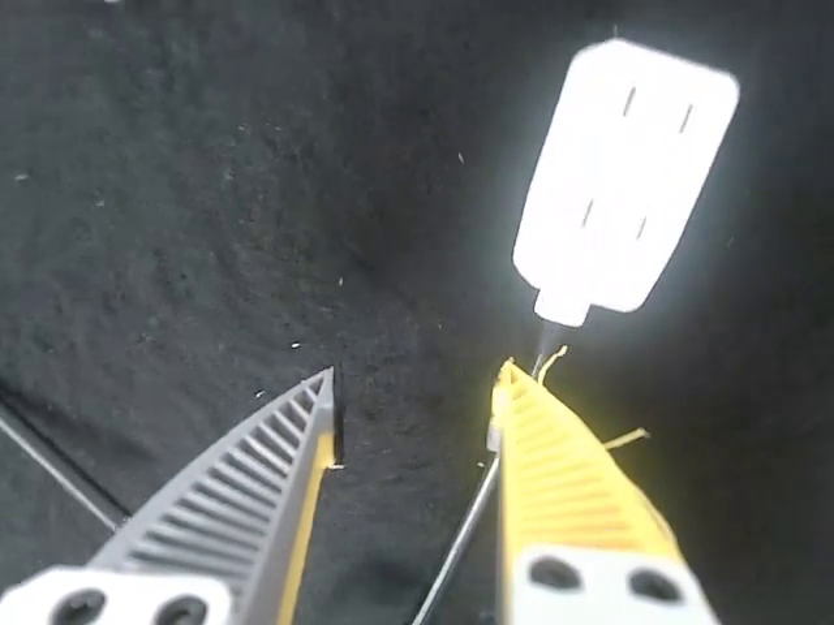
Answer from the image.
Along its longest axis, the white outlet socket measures six centimetres.
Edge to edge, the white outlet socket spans three centimetres.
